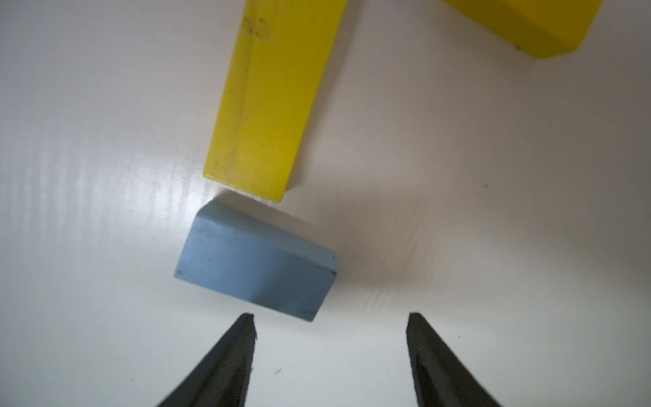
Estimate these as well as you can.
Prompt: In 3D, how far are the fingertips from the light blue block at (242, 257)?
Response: 1.8 inches.

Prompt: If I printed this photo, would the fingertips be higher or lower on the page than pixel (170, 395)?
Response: Higher.

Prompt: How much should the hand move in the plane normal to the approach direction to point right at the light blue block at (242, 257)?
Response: 1.4 inches left, then 1.1 inches up.

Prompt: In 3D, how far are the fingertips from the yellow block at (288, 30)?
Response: 4.2 inches.

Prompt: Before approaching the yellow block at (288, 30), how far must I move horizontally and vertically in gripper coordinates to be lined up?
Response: 0.5 inches left, then 4.0 inches up.

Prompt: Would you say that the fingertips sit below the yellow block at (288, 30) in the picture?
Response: Yes.

